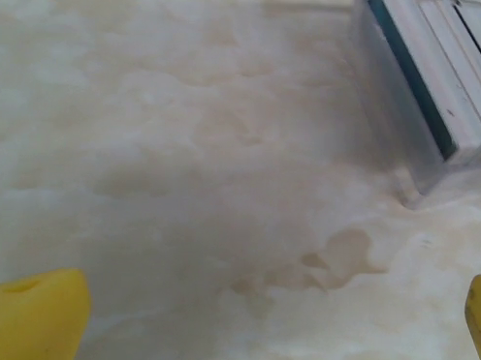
- Horizontal and vertical move so the jaws point at the credit cards located at x=456, y=81? Roughly is fine. Answer in a sentence.
- The gripper is lined up with the credit cards located at x=456, y=81 once it moves 0.07 m right and 0.03 m up.
- Looking down the gripper's axis, how far ahead of the tips is the credit cards located at x=456, y=81? Roughly is fine. Answer in a sentence.
- Projected onto the approach axis, the distance from the fingertips to the credit cards located at x=456, y=81 comes to 0.08 m.
